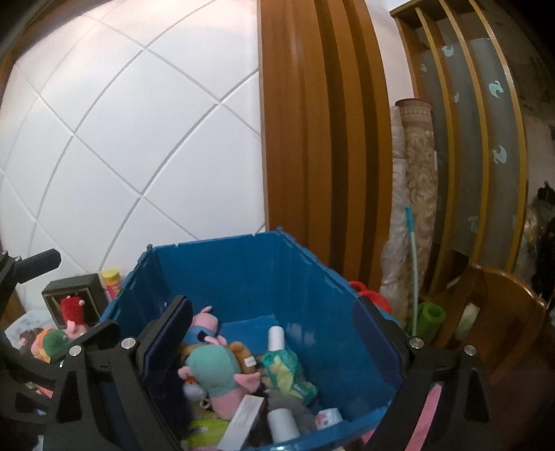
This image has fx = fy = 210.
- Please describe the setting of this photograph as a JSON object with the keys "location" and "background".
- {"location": "indoors", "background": "white wall panels with diagonal lines beside brown vertical panels"}
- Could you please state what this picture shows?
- The picture shows black gripper fingers in front of an open bin filled with soft toys and household items, with wall panels and rolled material behind it.
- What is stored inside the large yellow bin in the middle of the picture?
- The large bin is blue rather than yellow, and it holds plush toys and assorted containers.
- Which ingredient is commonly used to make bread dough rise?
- Yeast
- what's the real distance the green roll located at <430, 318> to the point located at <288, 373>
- 35.5 inches
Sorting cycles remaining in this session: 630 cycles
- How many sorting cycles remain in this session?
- 630 cycles
